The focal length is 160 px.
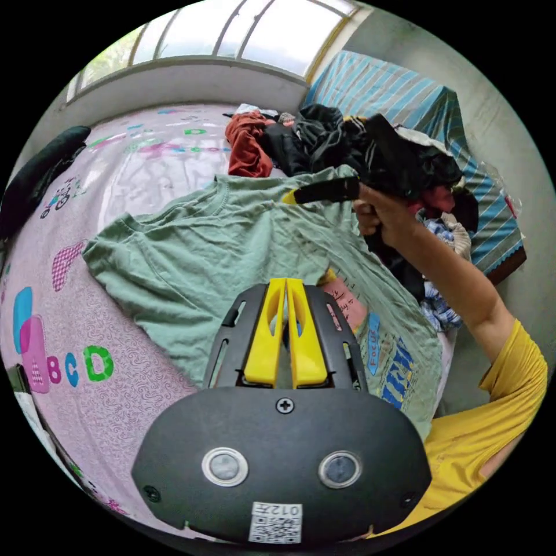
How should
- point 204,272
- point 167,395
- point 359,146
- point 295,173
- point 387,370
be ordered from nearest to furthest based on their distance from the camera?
point 167,395 → point 204,272 → point 387,370 → point 295,173 → point 359,146

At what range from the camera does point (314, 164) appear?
1.168 ft

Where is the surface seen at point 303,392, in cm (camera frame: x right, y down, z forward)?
(0.8, 4.0, 5.0)

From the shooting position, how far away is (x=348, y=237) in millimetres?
336

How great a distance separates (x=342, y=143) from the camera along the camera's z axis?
0.36 meters

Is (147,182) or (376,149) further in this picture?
(376,149)

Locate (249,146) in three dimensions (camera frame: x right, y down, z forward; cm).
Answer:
(-7.9, -36.0, 33.8)

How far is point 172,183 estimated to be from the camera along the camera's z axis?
0.26 metres

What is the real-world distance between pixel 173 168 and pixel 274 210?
0.29 m

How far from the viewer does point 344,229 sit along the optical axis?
1.106 feet

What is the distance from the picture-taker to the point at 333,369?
63mm

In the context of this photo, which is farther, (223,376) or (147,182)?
(147,182)

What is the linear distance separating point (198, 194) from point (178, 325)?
0.799 ft

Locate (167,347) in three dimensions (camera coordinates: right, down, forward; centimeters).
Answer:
(-11.1, 6.4, 13.1)

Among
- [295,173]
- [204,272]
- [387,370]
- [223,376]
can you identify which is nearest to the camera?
[223,376]

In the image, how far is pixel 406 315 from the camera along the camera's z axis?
1.065 feet

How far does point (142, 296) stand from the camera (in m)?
0.15

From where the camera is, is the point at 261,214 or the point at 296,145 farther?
the point at 296,145

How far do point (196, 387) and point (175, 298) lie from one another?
0.10m

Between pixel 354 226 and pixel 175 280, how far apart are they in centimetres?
37.2

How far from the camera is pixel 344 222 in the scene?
0.34 metres

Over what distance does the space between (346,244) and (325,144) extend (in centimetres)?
29.9

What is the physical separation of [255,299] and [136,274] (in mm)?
167
